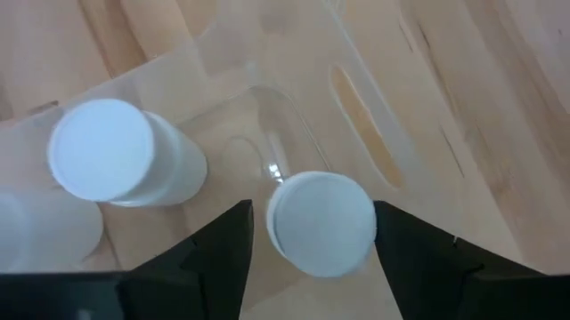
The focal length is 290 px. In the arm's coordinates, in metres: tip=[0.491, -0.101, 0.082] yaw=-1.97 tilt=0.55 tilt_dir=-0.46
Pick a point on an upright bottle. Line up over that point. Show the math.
Upright bottle: at (321, 221)
Spot straight below the gripper: (314, 213)
Gap right in the picture ≈ 0.001 m
Gap up in the picture ≈ -0.003 m
Picture right, in the arm's axes = (cos(yaw), sin(yaw)) = (cos(-1.97), sin(-1.97)) = (-0.389, -0.921)
Picture up, in the arm's axes = (-sin(yaw), cos(yaw)) = (0.921, -0.389)
Move = gap right * picture right + gap up * picture up = 0.001 * (-0.389, -0.921) + (-0.003) * (0.921, -0.389) = (-0.003, 0.000) m
Goal = tip + move = (0.491, -0.101) + (-0.003, 0.000) = (0.488, -0.101) m
Length of the move = sqrt((-0.003)^2 + 0.000^2) = 0.003 m
Lined up already (within 0.02 m)? 0.003 < 0.02, so yes
